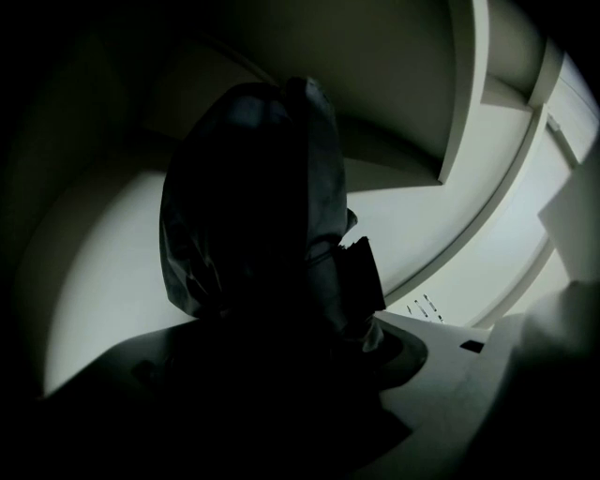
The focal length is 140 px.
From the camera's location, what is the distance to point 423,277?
104 mm

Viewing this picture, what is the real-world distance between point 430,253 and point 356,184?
0.12 meters

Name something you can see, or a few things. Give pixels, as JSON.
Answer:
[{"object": "black folded umbrella", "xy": [253, 205]}]

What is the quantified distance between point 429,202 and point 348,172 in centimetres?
10.7

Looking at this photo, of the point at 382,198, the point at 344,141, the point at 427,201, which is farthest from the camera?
the point at 344,141

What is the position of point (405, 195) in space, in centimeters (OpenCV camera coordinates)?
(11.4, -4.8, 13.1)

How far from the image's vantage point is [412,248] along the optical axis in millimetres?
123

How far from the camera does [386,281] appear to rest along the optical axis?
0.448ft

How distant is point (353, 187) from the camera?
0.17 m

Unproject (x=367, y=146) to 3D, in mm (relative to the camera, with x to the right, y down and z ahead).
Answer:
(89, -125, 161)

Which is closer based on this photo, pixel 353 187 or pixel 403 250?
pixel 403 250

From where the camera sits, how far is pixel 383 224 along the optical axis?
0.476ft

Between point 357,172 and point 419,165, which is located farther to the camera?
point 357,172

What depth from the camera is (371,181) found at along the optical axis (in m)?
0.16

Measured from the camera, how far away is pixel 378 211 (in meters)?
0.15

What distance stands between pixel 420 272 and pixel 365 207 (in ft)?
0.31

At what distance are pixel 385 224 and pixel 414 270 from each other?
0.190ft

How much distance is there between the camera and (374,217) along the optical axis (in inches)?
5.98
